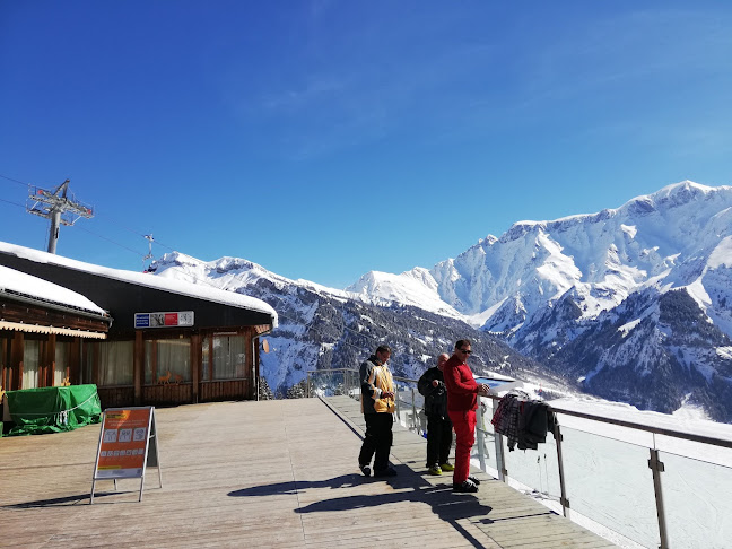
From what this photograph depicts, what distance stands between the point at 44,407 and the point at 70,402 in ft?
1.89

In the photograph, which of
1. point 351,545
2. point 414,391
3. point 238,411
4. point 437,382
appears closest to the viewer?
point 351,545

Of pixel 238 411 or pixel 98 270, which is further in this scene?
pixel 98 270

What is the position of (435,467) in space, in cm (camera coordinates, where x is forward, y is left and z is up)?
(656, -90, -249)

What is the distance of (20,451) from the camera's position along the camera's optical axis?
935 centimetres

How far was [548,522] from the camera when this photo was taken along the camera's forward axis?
4.85m

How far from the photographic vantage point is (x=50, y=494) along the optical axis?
6.39 m

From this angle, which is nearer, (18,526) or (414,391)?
(18,526)

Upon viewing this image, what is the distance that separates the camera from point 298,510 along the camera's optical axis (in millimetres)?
5410

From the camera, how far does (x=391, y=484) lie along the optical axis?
20.5ft

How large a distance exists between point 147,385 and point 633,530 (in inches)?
648

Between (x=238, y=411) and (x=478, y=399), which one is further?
(x=238, y=411)

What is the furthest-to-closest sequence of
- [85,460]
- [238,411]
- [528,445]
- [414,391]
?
[238,411] > [414,391] > [85,460] > [528,445]

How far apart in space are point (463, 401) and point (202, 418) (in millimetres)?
9973

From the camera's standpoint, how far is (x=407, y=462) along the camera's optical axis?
7.30 m

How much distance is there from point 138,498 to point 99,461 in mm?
640

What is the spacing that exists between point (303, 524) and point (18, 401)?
966 cm

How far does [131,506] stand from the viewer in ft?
18.8

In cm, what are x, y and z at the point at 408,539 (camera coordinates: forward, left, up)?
(451, -38, -235)

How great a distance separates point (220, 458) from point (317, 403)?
332 inches

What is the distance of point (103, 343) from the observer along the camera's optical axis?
1764 centimetres

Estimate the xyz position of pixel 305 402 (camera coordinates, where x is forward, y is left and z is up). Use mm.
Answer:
(17312, 2061, -4372)

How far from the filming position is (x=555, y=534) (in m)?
4.55
